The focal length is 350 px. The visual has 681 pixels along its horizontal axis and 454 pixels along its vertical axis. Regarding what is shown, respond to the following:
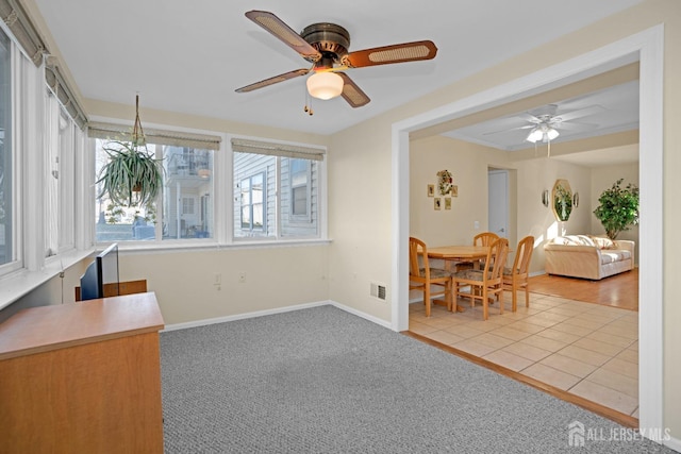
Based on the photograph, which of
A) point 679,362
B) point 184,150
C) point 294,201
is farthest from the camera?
point 294,201

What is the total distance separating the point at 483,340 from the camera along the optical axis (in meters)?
3.38

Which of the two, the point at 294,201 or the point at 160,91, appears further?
the point at 294,201

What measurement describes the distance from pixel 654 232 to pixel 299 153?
3.61 meters

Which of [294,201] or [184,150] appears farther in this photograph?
[294,201]

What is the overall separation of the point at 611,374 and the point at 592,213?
7838mm

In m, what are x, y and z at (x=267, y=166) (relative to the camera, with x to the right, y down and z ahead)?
(-0.95, -0.79, 4.51)

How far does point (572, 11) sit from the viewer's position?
1996mm

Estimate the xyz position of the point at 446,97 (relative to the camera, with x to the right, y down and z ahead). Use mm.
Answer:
(938, -1151, 3066)

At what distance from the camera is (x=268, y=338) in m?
3.43

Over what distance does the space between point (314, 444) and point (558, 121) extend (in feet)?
15.9

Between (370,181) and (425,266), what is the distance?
4.03 feet

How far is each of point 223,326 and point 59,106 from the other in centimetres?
248

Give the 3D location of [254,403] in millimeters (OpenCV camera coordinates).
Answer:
(-554, 1143, 2238)

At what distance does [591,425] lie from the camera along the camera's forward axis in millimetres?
2006

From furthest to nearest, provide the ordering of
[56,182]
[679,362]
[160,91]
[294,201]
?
[294,201], [160,91], [56,182], [679,362]

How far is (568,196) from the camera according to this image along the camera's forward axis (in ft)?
25.5

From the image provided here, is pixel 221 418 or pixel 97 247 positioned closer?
pixel 221 418

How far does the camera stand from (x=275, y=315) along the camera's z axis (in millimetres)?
4262

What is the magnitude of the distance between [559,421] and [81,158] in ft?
14.0

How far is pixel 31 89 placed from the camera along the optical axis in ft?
6.23

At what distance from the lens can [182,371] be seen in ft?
8.86

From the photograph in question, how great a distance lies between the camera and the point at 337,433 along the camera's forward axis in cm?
194
